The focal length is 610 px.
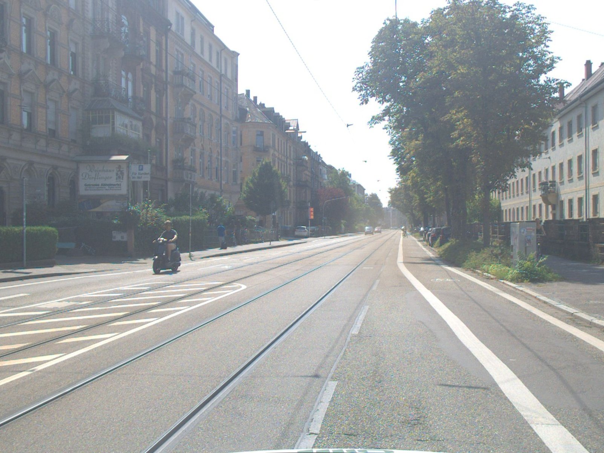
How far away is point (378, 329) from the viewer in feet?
29.9

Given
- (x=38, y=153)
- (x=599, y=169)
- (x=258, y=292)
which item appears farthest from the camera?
(x=599, y=169)

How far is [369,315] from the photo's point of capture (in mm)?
10353

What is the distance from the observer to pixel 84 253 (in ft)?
94.8

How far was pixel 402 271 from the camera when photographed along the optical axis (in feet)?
65.3

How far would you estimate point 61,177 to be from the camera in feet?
113

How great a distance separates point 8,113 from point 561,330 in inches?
1113

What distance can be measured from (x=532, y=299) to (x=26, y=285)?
1273 cm

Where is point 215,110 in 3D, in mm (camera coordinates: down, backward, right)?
(-11334, -62448, -8801)

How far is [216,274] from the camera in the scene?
20.0 meters

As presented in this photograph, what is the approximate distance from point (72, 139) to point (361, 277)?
24119 mm

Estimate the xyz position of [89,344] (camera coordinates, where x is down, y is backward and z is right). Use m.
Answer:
(1.48, -8.07, -2.79)

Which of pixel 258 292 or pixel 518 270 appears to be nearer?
pixel 258 292

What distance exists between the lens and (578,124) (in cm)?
4593

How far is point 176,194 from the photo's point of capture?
50.7 metres

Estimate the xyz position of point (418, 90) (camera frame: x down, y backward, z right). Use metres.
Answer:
(-6.32, -29.44, 5.67)

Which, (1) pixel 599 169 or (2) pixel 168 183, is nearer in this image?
(1) pixel 599 169

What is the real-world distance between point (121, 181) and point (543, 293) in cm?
2172

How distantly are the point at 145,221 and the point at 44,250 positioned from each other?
26.2ft

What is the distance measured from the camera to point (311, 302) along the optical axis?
487 inches

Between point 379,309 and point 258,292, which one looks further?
point 258,292

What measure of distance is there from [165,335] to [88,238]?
22695 millimetres

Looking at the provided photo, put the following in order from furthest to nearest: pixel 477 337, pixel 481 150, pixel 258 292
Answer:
pixel 481 150, pixel 258 292, pixel 477 337
